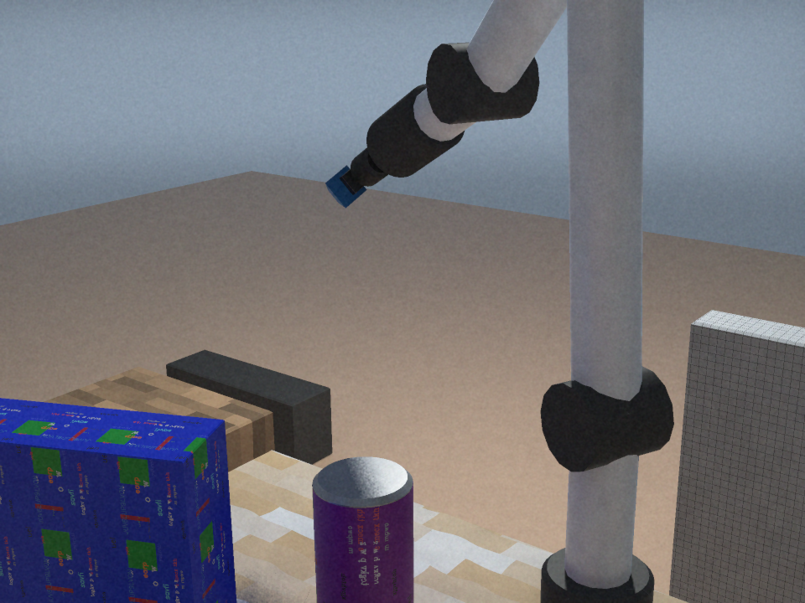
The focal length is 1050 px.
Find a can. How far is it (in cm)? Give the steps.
Location: (363, 532)
Edges: (314, 530), (413, 529)
Size in the image = sqrt((413 - 314)^2 + (530 - 529)^2) = 99 px
Real size: about 7.2 cm
Depth = focal length * real size / size in the image = 1050 * 7.2 / 99 = 76.4 cm
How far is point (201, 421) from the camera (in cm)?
64.1
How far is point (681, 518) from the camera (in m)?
1.883
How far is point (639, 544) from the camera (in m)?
2.443
